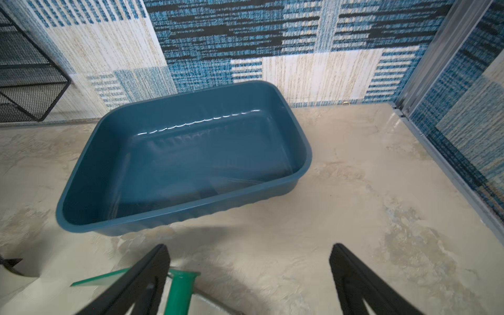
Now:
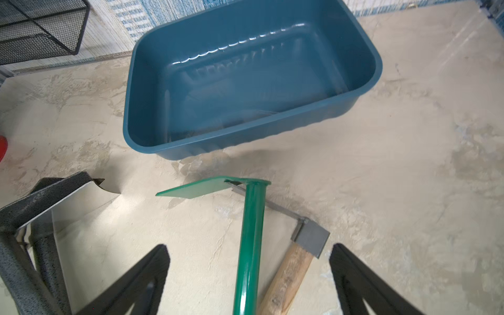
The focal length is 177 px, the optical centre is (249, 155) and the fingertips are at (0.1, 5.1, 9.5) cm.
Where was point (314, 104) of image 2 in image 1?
[260, 186]
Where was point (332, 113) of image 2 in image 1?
[277, 192]
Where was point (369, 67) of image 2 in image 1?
[302, 154]
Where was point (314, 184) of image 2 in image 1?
[258, 268]
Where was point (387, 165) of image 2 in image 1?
[328, 247]
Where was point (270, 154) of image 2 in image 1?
[216, 232]
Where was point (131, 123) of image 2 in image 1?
[69, 200]
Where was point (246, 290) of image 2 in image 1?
out of view
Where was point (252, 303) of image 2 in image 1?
out of view
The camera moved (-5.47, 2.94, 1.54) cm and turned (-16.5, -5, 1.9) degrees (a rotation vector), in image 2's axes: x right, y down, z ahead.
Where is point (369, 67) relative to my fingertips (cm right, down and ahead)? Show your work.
Same point in image 1: (302, 154)
Lens distortion: small
With the camera's turn undone = (302, 154) rotated by (16.5, 5, -1.9) degrees = (321, 98)
Shift in x = 321 - 369 = -48 px
Pixels from centre = 321 - 249 = 72 px
Depth = (focal length * move right - pixels from centre * move ahead) / shift = (177 * (-5.47) - 72 * 1.54) / (-48) = (-968.19 - 110.88) / (-48) = -1079.07 / (-48) = 22.5 cm
Right of the camera ~ 15.3 cm
Down from the camera ~ -10.5 cm
From the fingertips = (right, down, depth) - fingertips = (15.3, -10.5, 22.5) - (0.1, 5.1, 9.5) = (15.2, -15.6, 13.0) cm
Between the fingers? no
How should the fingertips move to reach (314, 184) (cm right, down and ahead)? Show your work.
Same point in image 1: (258, 268)
Lens distortion: small
With the camera's turn undone = (258, 268) rotated by (16.5, 5, -1.9) degrees = (274, 206)
Shift in x = 274 - 314 = -40 px
Pixels from centre = 274 - 249 = 25 px
Depth = (focal length * move right - pixels from centre * move ahead) / shift = (177 * (-5.47) - 25 * 1.54) / (-40) = (-968.19 - 38.5) / (-40) = -1006.69 / (-40) = 25.2 cm
Right of the camera ~ 9.4 cm
Down from the camera ~ 3.8 cm
From the fingertips = (right, down, depth) - fingertips = (9.4, 3.8, 25.2) - (0.1, 5.1, 9.5) = (9.3, -1.3, 15.7) cm
Between the fingers? no
